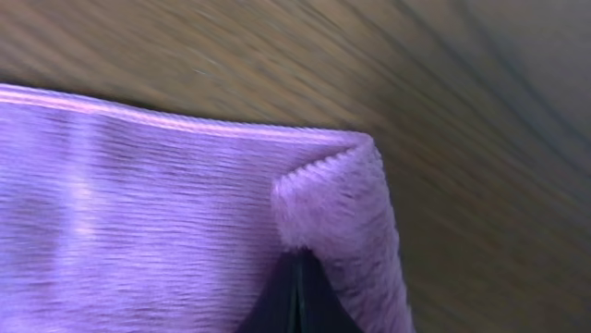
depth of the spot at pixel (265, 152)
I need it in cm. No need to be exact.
10 centimetres.
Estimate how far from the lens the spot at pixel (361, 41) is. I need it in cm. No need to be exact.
11 centimetres.
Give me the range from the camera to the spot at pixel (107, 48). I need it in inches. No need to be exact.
4 inches.
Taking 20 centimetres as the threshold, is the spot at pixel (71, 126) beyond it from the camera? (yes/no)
No.
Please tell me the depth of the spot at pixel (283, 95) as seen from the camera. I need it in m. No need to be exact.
0.11 metres.
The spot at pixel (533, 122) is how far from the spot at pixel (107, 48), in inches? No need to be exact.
6 inches.
